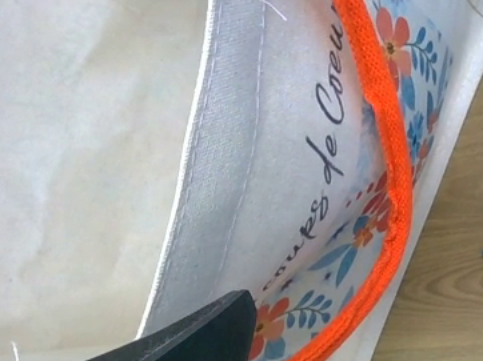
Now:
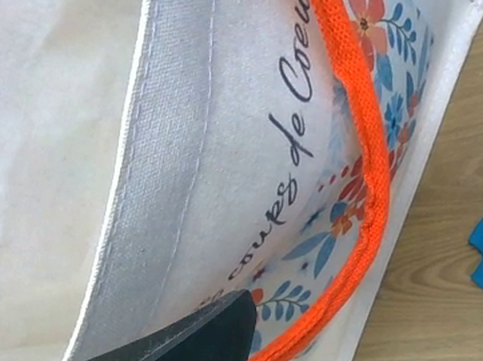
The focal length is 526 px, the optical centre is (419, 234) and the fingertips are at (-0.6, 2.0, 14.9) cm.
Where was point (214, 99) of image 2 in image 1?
[260, 125]
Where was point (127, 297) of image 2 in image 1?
[180, 308]
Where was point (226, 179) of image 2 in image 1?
[268, 198]
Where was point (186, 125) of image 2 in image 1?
[236, 151]
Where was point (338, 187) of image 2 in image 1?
[363, 202]
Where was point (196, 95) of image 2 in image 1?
[246, 122]
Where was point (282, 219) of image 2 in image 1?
[313, 233]
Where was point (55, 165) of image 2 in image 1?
[91, 176]
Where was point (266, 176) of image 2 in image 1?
[302, 194]
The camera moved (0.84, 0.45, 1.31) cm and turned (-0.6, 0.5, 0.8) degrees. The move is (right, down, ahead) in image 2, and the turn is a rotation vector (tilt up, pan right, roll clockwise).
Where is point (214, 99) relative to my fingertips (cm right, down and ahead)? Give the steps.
Same point in image 1: (260, 125)
Lens distortion: small
Without the rotation = (260, 125) rotated by (0.6, -0.5, -0.8) degrees = (253, 121)
Disparity in x = 253 - 214 = 39 px
Pixels from centre = 253 - 419 = -166 px
Depth = (focal length * move right - pixels from centre * move ahead) / disparity = (526 * 0.84 - (-166) * 1.31) / 39 = (441.84 - (-217.46)) / 39 = 659.3 / 39 = 16.9 cm
Right of the camera = (x - centre x) * depth / focal length = (214 - 419) * 16.9 / 526 = -6.6 cm
Down from the camera = (y - centre y) * depth / focal length = (99 - 234) * 16.9 / 526 = -4.3 cm
Offset = (right, down, depth) - fingertips = (-6.6, -4.3, 16.9) - (-0.6, 2.0, 14.9) = (-6.0, -6.3, 2.0) cm
Would closing now pinch that exact spot? no
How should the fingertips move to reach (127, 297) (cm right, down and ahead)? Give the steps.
Same point in image 1: (180, 308)
Lens distortion: small
Without the rotation = (180, 308) rotated by (0.6, -0.5, -0.8) degrees = (176, 306)
Disparity in x = 176 - 127 = 49 px
Pixels from centre = 176 - 419 = -243 px
Depth = (focal length * move right - pixels from centre * move ahead) / disparity = (526 * 0.84 - (-243) * 1.31) / 49 = (441.84 - (-318.33)) / 49 = 760.17 / 49 = 15.5 cm
Right of the camera = (x - centre x) * depth / focal length = (127 - 419) * 15.5 / 526 = -8.6 cm
Down from the camera = (y - centre y) * depth / focal length = (297 - 234) * 15.5 / 526 = 1.9 cm
Offset = (right, down, depth) - fingertips = (-8.6, 1.9, 15.5) - (-0.6, 2.0, 14.9) = (-8.0, -0.1, 0.6) cm
Would closing now pinch that exact spot? no
